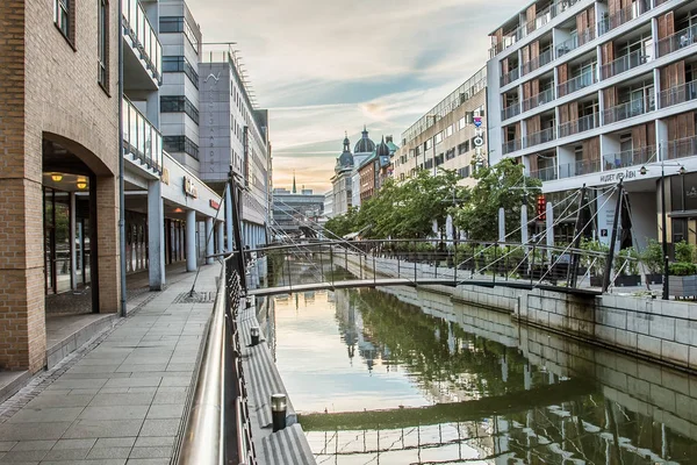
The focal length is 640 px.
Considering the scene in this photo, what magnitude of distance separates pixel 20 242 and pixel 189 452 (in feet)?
27.0

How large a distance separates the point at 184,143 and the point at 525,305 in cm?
3057

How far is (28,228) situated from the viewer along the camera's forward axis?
28.3 feet

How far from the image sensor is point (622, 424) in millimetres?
12406

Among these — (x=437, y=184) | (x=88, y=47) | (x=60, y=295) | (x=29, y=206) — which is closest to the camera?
(x=29, y=206)

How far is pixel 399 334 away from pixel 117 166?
39.0 feet

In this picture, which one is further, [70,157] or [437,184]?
[437,184]

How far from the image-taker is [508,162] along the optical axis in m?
35.4

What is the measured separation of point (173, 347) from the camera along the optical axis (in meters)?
11.2

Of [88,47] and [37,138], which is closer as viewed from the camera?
[37,138]

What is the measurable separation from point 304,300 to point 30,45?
97.6 ft

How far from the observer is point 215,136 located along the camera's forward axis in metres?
52.7

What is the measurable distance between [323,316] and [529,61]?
2637 centimetres

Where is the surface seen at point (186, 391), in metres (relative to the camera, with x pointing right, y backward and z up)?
(-2.00, -7.93, -1.95)

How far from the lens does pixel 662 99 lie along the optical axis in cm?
3108

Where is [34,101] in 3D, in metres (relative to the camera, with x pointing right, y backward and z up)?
(-4.34, -8.88, 1.80)

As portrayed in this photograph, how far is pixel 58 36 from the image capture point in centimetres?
1050

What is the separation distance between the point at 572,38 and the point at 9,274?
38.3m

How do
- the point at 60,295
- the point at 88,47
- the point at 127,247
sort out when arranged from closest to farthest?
the point at 88,47 → the point at 60,295 → the point at 127,247

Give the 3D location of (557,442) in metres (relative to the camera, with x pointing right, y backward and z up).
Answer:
(3.73, -11.52, -3.75)

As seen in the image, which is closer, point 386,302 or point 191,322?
point 191,322

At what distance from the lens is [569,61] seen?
39.3 metres

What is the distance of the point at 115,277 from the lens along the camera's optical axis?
50.0 ft
